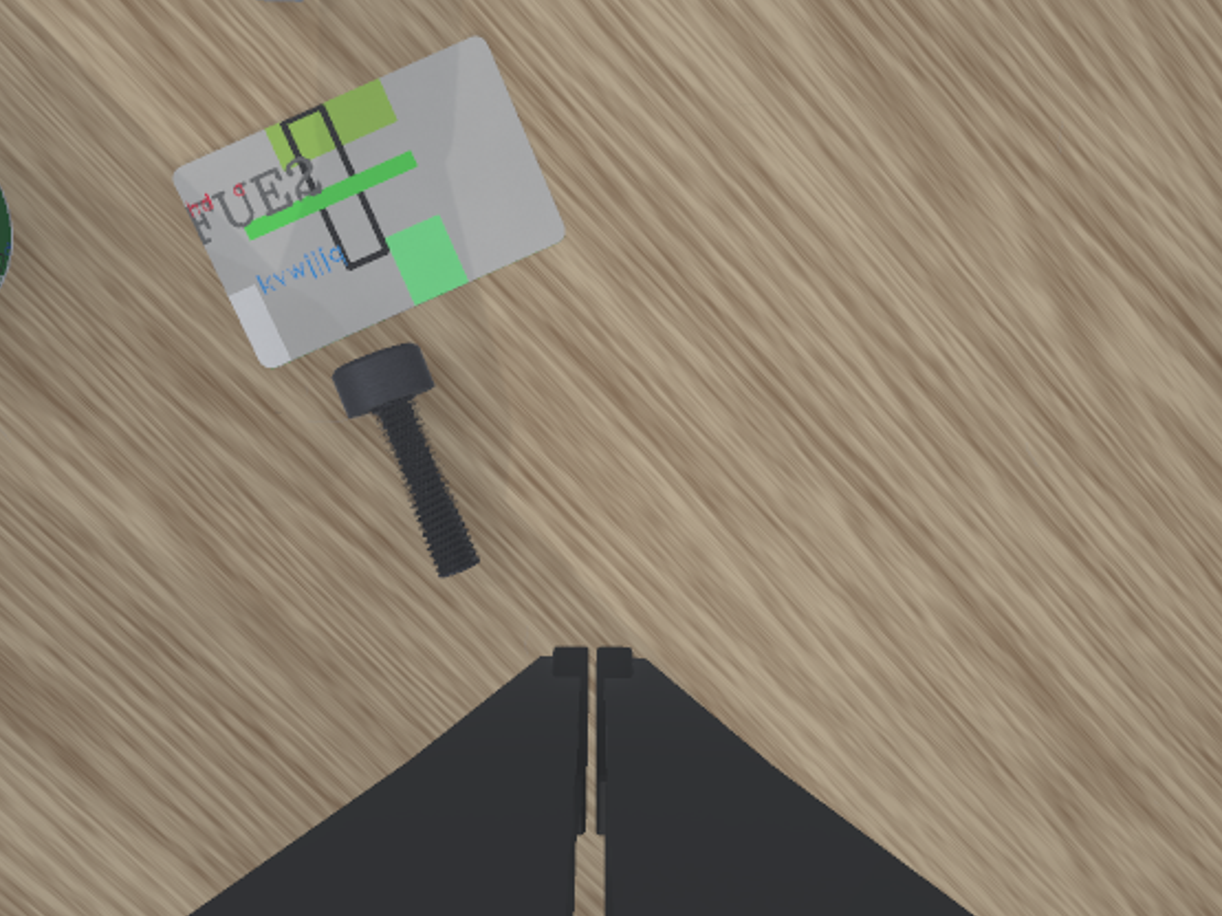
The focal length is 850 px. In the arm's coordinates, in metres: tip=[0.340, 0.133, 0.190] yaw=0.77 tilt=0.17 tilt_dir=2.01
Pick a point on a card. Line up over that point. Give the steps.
Card: pixel (371, 203)
Where the gripper would land: (572, 552)
Error right in the image ≈ -0.052 m
Error up in the image ≈ 0.090 m
Image right, in the arm's axes = (cos(yaw), sin(yaw)) = (cos(0.77), sin(0.77)) = (0.718, 0.696)
Image up, in the arm's axes = (-sin(yaw), cos(yaw)) = (-0.696, 0.718)
Move = error right × image right + error up × image up = -0.052 × (0.718, 0.696) + 0.090 × (-0.696, 0.718) = (-0.100, 0.028) m
New position = tip + move = (0.340, 0.133) + (-0.100, 0.028) = (0.240, 0.161) m
Length of the move = √((-0.100)² + 0.028²) = 0.104 m
Lined up to begin with (within 0.02 m)? 0.104 ≥ 0.02, so no
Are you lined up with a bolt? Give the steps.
Bolt: pixel (393, 397)
Where the gripper would land: (572, 552)
Error right in the image ≈ -0.043 m
Error up in the image ≈ 0.040 m
Image right, in the arm's axes = (cos(yaw), sin(yaw)) = (cos(0.77), sin(0.77)) = (0.718, 0.696)
Image up, in the arm's axes = (-sin(yaw), cos(yaw)) = (-0.696, 0.718)
Move = error right × image right + error up × image up = -0.043 × (0.718, 0.696) + 0.040 × (-0.696, 0.718) = (-0.059, -0.001) m
New position = tip + move = (0.340, 0.133) + (-0.059, -0.001) = (0.281, 0.132) m
Length of the move = √((-0.059)² + (-0.001)²) = 0.059 m
Lined up (within 0.02 m)? 0.059 ≥ 0.02, so no
